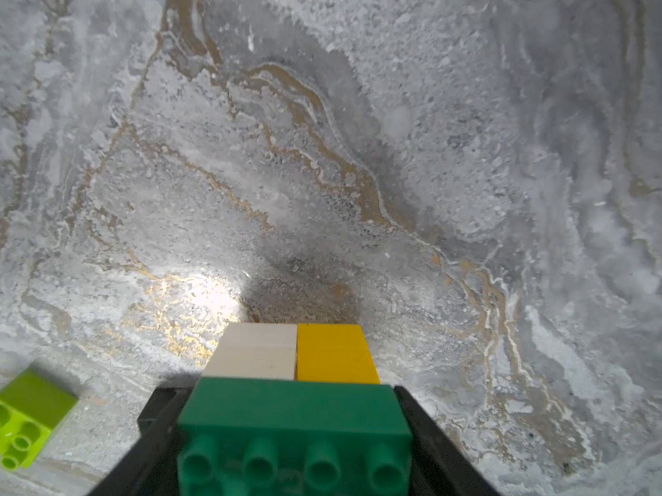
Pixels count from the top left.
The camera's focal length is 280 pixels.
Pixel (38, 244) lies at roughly 11.6 cm from the camera.
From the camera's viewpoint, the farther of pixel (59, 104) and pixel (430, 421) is pixel (59, 104).
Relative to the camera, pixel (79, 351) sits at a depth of 13.3 cm.
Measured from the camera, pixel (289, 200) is 12.6 cm away.
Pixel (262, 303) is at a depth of 13.8 cm.
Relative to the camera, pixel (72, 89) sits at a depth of 10.2 cm.
